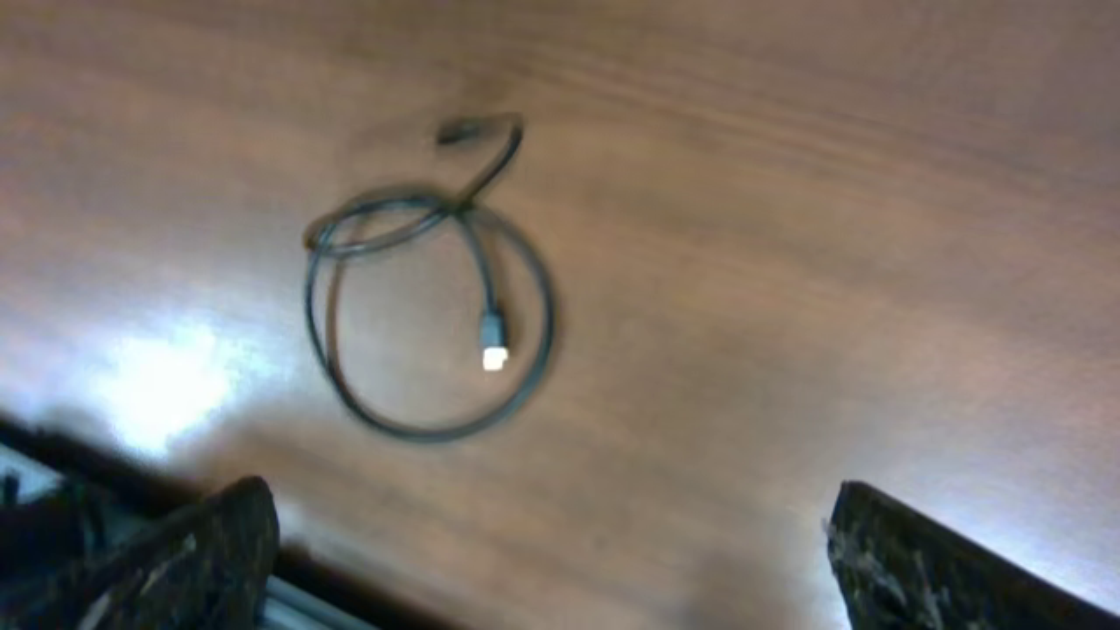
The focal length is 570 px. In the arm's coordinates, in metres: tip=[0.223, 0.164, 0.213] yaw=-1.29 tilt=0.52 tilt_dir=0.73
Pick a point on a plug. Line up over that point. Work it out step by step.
Plug: at (492, 329)
Spot straight below the gripper: (656, 391)
Error right in the image ≈ -0.092 m
Error up in the image ≈ 0.033 m
Image right, in the arm's axes = (cos(yaw), sin(yaw)) = (cos(-1.29), sin(-1.29)) = (0.277, -0.961)
Image up, in the arm's axes = (-sin(yaw), cos(yaw)) = (0.961, 0.277)
Move = error right × image right + error up × image up = -0.092 × (0.277, -0.961) + 0.033 × (0.961, 0.277) = (0.006, 0.098) m
New position = tip + move = (0.223, 0.164) + (0.006, 0.098) = (0.229, 0.262) m
Length of the move = √(0.006² + 0.098²) = 0.098 m
Lined up to begin with (within 0.02 m)? 0.098 ≥ 0.02, so no
